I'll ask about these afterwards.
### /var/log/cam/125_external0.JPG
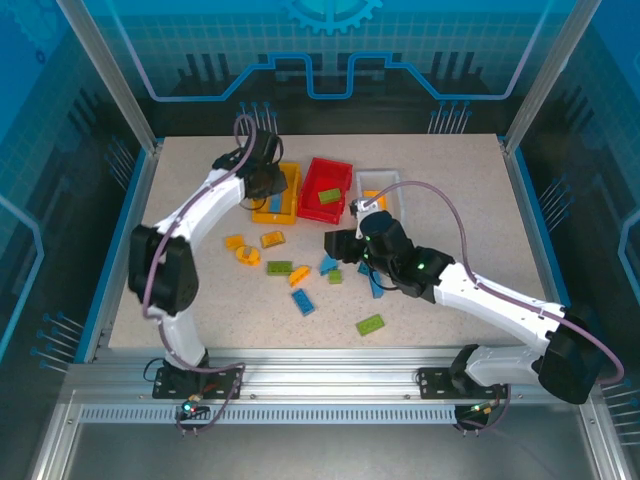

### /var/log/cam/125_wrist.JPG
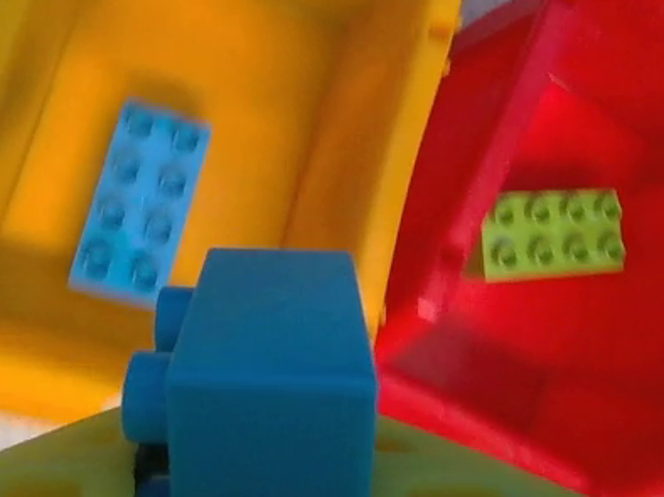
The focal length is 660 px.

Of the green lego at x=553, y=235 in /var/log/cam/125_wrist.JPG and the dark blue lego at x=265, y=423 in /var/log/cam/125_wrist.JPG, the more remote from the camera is the green lego.
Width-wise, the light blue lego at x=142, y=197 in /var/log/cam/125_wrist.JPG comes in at 31 millimeters.
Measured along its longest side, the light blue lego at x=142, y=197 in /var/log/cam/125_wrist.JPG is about 66 millimeters.
